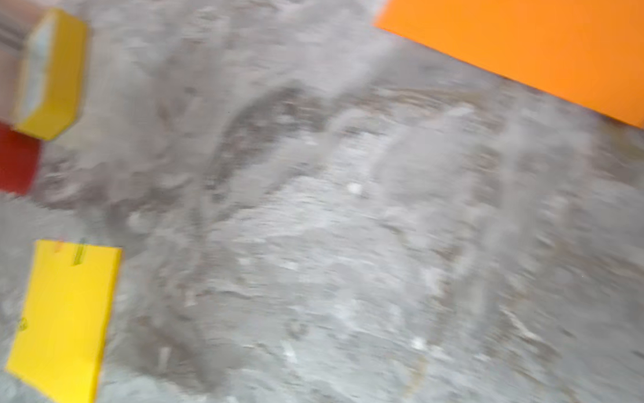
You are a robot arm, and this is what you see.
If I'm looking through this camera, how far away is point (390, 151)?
22.1 cm
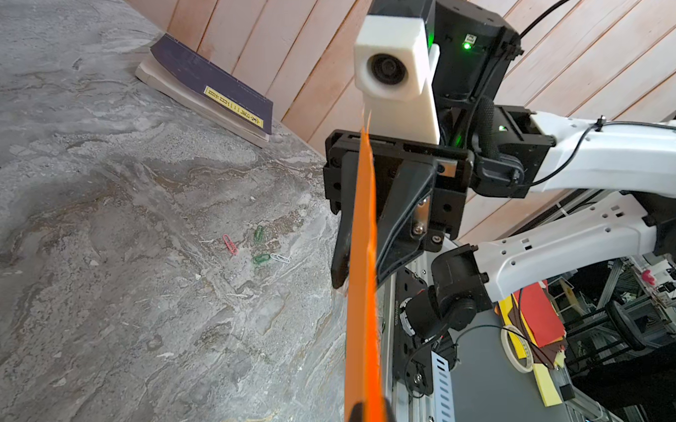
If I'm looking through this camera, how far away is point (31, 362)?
25.2 cm
